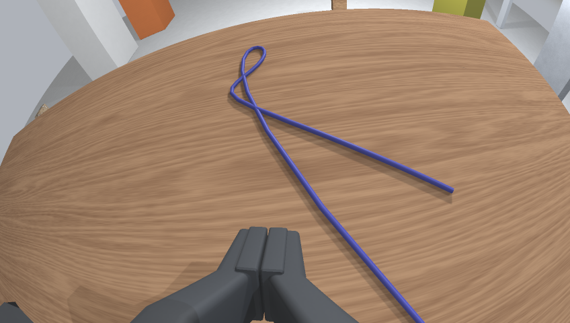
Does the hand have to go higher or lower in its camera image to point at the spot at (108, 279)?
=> down
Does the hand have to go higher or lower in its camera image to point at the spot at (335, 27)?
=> up
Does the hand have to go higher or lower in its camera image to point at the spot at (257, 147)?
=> up
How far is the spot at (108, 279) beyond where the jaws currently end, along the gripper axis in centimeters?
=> 1.0
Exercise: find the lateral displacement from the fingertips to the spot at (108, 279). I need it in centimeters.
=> left: 12.0
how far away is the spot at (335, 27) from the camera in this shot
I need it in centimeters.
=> 21.9
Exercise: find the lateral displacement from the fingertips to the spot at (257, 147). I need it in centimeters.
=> left: 1.6
